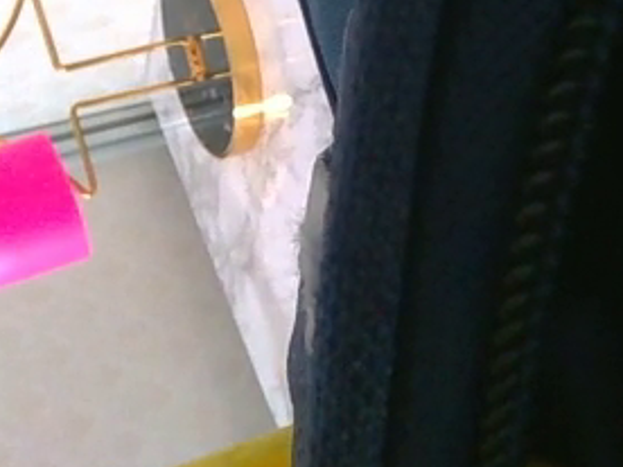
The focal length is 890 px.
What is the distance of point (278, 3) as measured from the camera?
0.53 meters

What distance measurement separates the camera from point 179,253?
3.046ft

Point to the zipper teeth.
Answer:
[540, 251]

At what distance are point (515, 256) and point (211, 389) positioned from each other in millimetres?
841

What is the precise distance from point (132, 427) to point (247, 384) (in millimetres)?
114

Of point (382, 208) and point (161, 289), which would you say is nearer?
point (382, 208)

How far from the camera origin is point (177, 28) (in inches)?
26.56

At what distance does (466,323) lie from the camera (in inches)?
2.47

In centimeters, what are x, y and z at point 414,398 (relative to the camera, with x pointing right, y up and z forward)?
(0.7, -1.1, 6.3)

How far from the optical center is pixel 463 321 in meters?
0.06

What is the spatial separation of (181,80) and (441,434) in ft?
2.13

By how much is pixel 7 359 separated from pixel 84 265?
11.3 cm

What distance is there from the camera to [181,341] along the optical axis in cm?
89.6

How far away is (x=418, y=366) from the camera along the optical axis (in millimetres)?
62

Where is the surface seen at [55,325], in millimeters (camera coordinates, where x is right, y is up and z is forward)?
(-243, -86, 875)

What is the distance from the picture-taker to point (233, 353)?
0.90 m

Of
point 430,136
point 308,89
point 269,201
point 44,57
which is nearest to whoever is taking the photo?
point 430,136

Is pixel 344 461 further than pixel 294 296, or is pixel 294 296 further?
pixel 294 296
